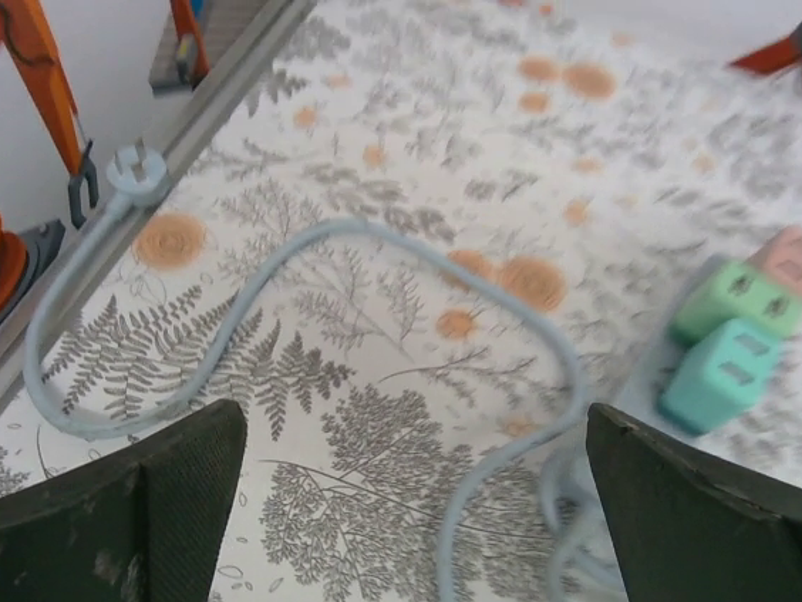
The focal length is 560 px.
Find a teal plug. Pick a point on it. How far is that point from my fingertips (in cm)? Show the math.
Where the fingertips would meet: pixel (413, 413), depth ≈ 14.9 cm
Teal plug: pixel (721, 377), depth ≈ 23.6 cm
Ahead = object depth - fingertip depth = 23.6 - 14.9 = 8.7 cm
Right of the fingertips ≈ 13.3 cm
Down from the fingertips ≈ -0.4 cm
Straight-line distance = √(ahead² + right² + down²) = √(8.7² + 13.3² + (-0.4)²) = 15.9 cm
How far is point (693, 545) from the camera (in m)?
0.090
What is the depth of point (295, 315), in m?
0.315
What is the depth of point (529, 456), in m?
0.288
